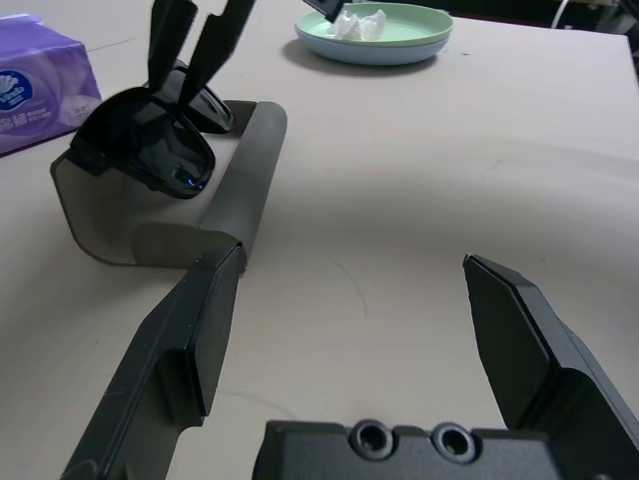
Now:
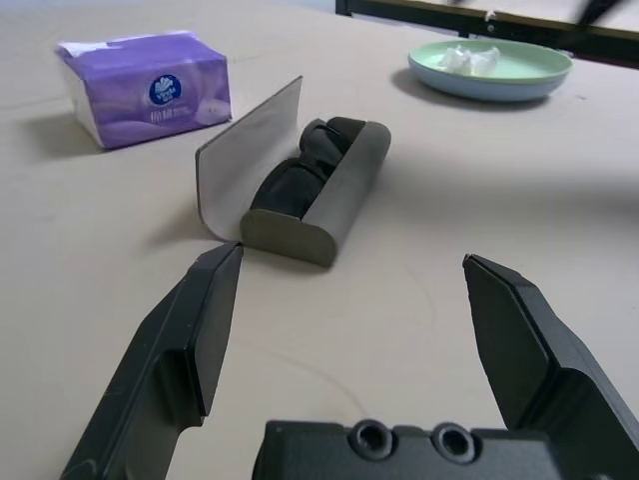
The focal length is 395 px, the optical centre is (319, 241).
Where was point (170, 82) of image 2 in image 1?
[14, 80]
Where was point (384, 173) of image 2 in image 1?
[282, 159]
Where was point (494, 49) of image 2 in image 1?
[380, 11]
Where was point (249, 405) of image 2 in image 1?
hidden
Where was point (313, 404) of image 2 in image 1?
[241, 434]
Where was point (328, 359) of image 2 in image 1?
[252, 377]
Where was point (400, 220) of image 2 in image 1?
[309, 206]
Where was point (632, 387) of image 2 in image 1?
hidden
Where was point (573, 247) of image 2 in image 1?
[478, 207]
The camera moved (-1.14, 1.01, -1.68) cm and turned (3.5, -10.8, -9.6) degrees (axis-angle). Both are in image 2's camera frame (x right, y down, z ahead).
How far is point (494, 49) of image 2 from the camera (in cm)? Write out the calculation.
Match in image 1: (380, 11)
Lens distortion: small
Without the rotation = (380, 11) rotated by (-3.5, 10.8, 9.6) degrees = (493, 50)
Shift in x = 493 − 494 = -1 px, too small to triangulate
Estimated depth ≈ 45.1 cm
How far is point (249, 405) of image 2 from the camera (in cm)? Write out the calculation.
Match in image 1: hidden, so can't triangulate
Estimated depth ≈ 16.3 cm
